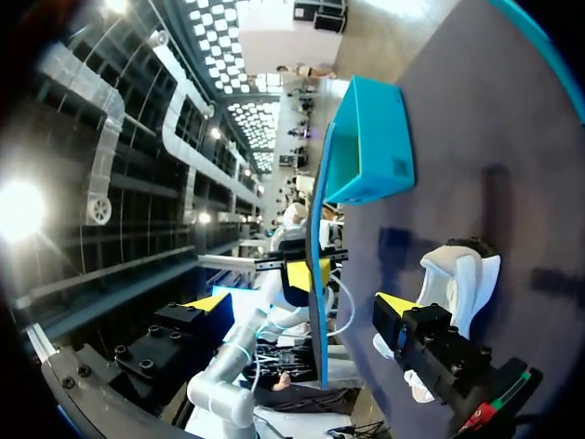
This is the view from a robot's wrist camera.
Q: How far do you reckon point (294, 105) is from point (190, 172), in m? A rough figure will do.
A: 4.63 m
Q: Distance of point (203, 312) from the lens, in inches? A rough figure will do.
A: 3 in
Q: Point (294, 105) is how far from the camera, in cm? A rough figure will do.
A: 668 cm
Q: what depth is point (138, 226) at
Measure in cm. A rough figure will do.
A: 437 cm
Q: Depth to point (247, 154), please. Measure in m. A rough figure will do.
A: 7.84 m
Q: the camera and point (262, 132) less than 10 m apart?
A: yes
